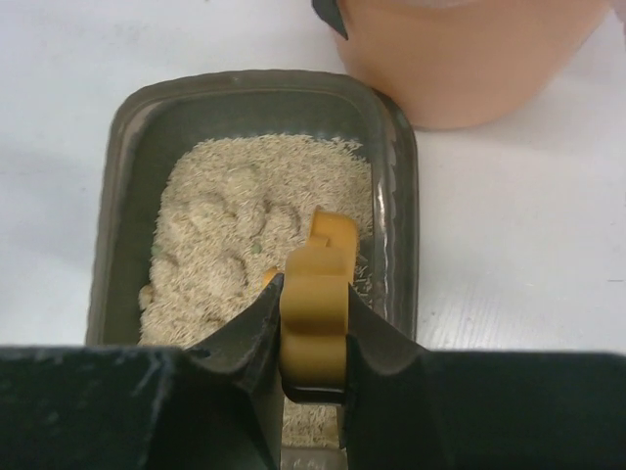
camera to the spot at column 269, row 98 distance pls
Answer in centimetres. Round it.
Close to 29 centimetres.
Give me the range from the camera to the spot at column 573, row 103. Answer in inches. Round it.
The spot at column 573, row 103 sits about 13 inches away.
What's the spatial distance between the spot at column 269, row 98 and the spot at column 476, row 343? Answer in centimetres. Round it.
They're about 26 centimetres apart.
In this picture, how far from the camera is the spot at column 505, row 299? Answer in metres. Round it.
It's about 0.32 metres away.
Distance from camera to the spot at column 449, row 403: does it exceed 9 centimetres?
no
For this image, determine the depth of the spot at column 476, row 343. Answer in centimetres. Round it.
The camera is 31 centimetres from the spot at column 476, row 343.
